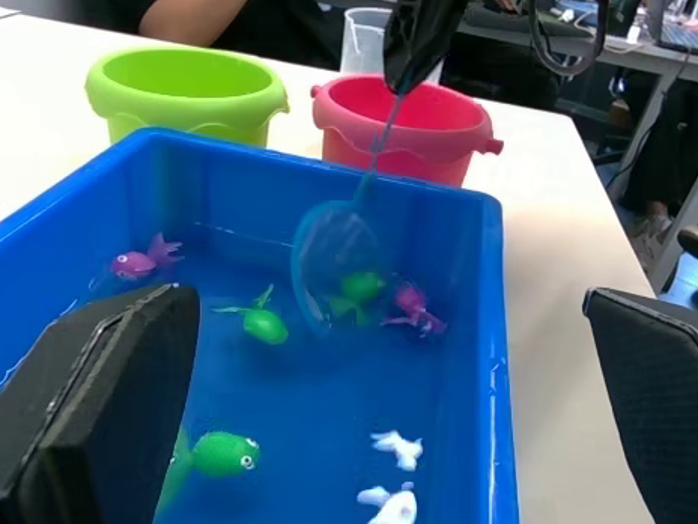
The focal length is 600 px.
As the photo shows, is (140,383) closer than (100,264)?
Yes

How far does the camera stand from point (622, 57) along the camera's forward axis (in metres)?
1.179

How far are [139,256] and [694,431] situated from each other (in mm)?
265

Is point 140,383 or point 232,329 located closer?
point 140,383

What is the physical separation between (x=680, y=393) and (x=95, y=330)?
68 mm

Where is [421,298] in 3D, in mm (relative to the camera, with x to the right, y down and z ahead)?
(36, 18, 288)

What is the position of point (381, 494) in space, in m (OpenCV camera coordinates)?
(0.011, 0.078, 0.196)

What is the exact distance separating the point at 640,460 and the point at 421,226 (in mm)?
210

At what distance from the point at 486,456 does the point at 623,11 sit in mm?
1305

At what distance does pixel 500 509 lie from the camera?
10.6 centimetres

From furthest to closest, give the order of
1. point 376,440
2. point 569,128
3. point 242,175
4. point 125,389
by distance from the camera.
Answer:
1. point 569,128
2. point 242,175
3. point 376,440
4. point 125,389

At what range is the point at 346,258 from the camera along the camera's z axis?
290mm

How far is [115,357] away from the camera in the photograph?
0.064m

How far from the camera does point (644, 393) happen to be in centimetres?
7.5

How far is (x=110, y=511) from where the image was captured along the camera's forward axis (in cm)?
6.1

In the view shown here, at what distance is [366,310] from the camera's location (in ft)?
0.934

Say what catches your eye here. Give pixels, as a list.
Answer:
- clear cup (366, 41)

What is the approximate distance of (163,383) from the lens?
7.8 cm
